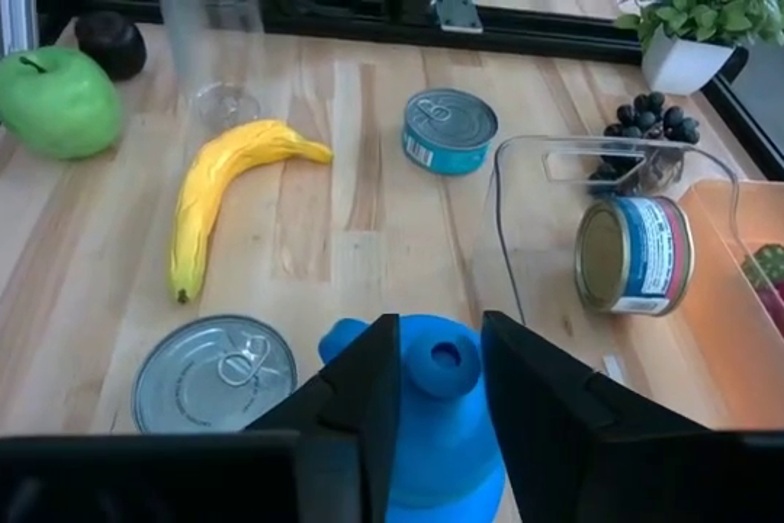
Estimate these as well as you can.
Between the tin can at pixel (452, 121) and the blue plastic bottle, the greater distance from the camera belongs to the tin can.
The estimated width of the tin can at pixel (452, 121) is 8 cm.
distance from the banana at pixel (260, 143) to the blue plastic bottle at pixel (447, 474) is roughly 33 cm
